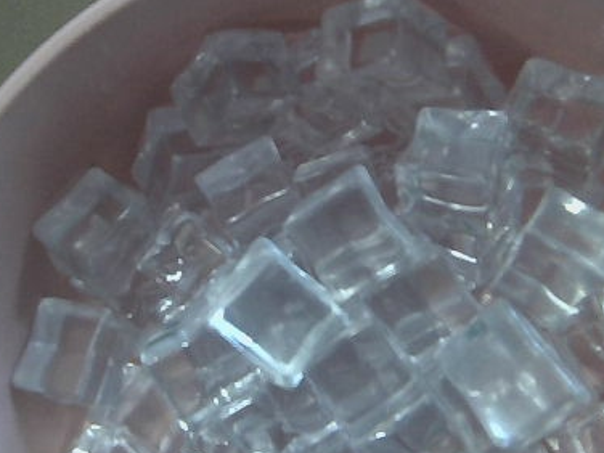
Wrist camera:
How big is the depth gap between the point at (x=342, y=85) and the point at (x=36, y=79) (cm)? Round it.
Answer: 4 centimeters.
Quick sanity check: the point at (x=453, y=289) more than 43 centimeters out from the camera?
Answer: Nope.
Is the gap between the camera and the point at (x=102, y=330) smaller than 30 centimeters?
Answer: Yep.
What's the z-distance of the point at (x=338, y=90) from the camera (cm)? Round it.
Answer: 18 centimeters.
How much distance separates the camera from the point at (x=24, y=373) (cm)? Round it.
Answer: 19 centimeters.
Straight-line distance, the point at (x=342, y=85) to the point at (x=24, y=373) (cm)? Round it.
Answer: 11 centimeters.
